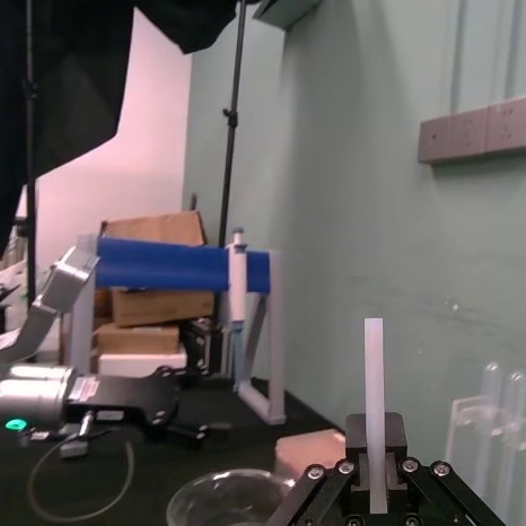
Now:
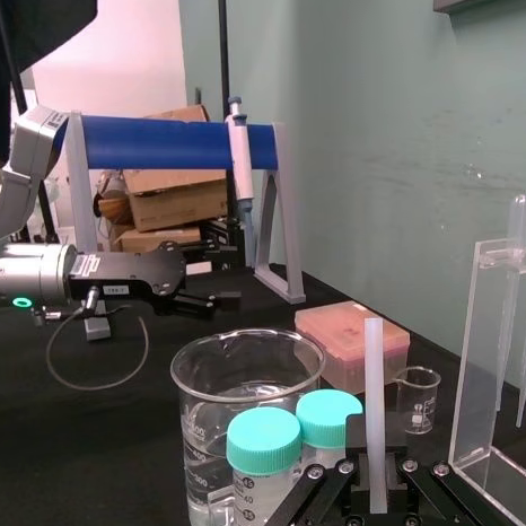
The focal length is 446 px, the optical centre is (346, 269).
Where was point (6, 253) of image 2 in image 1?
[10, 374]
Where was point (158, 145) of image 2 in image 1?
[163, 266]
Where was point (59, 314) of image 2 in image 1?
[46, 434]
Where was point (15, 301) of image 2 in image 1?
[8, 424]
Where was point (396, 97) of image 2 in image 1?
[382, 228]
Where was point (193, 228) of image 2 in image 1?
[172, 327]
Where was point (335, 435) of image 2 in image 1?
out of view
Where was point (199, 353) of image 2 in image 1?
[193, 494]
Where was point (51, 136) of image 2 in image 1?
[84, 277]
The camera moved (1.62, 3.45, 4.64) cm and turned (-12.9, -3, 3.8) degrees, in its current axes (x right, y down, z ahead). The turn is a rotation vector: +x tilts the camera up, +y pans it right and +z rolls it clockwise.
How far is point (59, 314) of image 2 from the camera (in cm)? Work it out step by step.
In image 1: (46, 434)
Lens distortion: small
Without the rotation = (46, 434) rotated by (12.9, 3, -3.8) degrees = (102, 340)
Parallax in x = 102 − 59 = 43 px
Pixels from centre = 102 − 346 = -244 px
Depth = (focal length × move right − pixels from centre × move ahead) / parallax = (446 × 1.62 − (-244) × 4.64) / 43 = (722.52 − (-1132.16)) / 43 = 1854.68 / 43 = 43.1 cm
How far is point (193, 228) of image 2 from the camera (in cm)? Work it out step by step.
In image 1: (172, 327)
Lens distortion: small
Without the rotation = (172, 327) rotated by (12.9, 3, -3.8) degrees = (200, 236)
Parallax in y = 236 − 228 = 8 px, too small to triangulate
Estimated depth ≈ 186.3 cm
